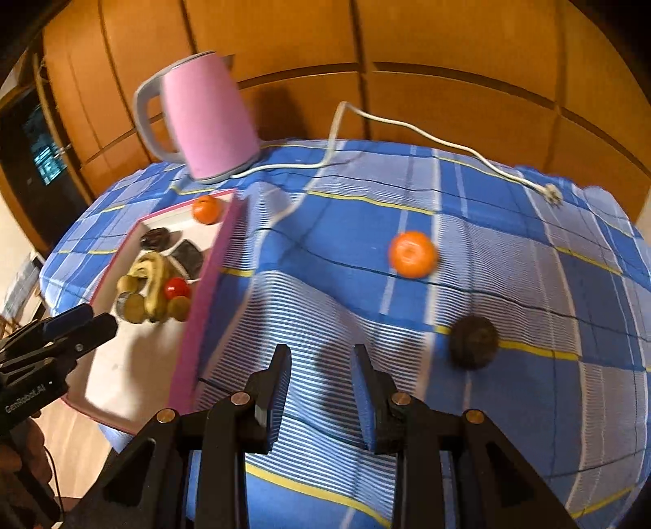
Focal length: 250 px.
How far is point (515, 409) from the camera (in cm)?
12.6
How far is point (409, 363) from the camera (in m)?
0.17
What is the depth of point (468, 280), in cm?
20.5
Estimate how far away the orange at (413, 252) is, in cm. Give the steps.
Real size: about 4.0 cm
Edge pixels: (413, 231), (413, 278)
Apparent size = 278 - 231 = 47 px
Distance from the camera = focal length * real size / apparent size = 250 * 4.0 / 47 = 21.3 cm
